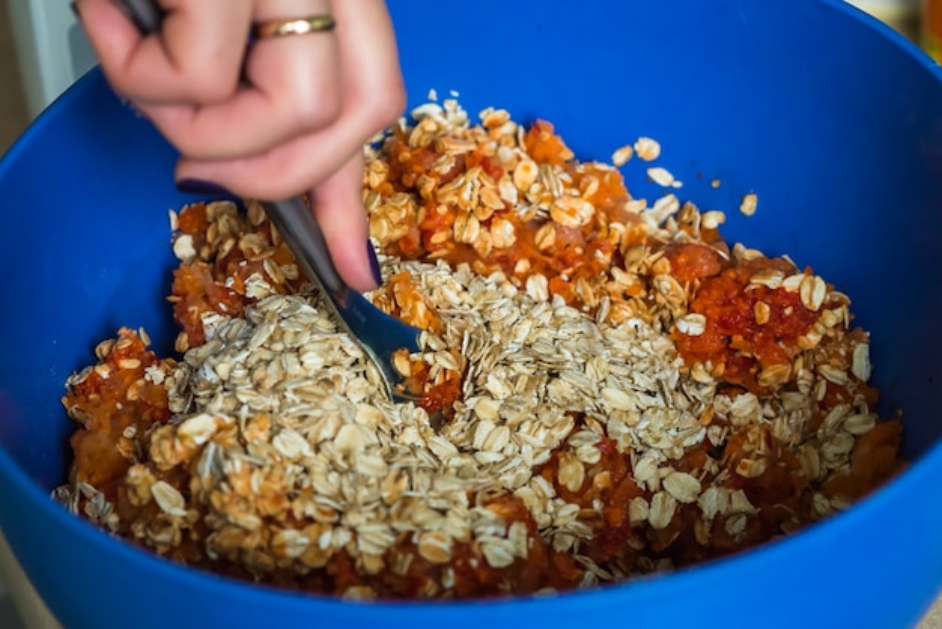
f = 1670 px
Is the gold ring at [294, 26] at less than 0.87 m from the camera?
Yep

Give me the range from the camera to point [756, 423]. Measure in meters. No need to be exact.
About 0.51 m

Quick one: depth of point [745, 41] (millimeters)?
About 542 mm

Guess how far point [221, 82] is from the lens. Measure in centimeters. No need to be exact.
About 38 cm

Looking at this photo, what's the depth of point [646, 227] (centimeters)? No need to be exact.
About 56 cm

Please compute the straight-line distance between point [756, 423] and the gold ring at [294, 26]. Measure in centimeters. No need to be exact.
About 21 cm

